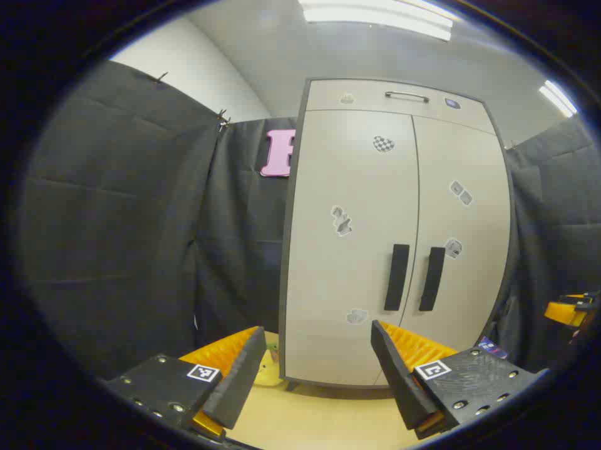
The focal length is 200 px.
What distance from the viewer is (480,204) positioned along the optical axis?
312 mm

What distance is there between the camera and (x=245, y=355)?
0.310 feet

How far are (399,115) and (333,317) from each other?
0.566m

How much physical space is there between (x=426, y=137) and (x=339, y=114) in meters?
0.219

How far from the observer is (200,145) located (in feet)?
3.266

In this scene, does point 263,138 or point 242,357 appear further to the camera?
point 263,138

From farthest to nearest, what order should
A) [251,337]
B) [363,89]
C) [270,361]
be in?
[270,361] > [363,89] > [251,337]

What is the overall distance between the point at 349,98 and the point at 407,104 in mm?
151

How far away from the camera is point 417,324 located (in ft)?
1.143

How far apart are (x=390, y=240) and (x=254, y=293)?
2.746 ft

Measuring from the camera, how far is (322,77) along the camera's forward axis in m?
0.436

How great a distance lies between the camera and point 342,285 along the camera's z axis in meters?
0.400

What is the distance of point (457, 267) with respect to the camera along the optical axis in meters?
0.328

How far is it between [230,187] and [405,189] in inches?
36.20

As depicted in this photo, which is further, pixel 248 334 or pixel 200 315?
pixel 200 315

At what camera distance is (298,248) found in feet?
1.405

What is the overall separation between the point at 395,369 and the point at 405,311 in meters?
0.364

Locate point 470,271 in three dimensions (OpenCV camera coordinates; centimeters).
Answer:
(37.6, 11.8, 31.5)

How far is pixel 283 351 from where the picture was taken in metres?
0.433

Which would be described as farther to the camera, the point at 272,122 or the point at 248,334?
the point at 272,122

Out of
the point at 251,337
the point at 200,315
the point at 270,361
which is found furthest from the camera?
the point at 200,315

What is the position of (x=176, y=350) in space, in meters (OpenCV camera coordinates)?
(-0.668, 0.731, 0.684)

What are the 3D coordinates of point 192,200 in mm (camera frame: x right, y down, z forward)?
(-590, -149, 972)
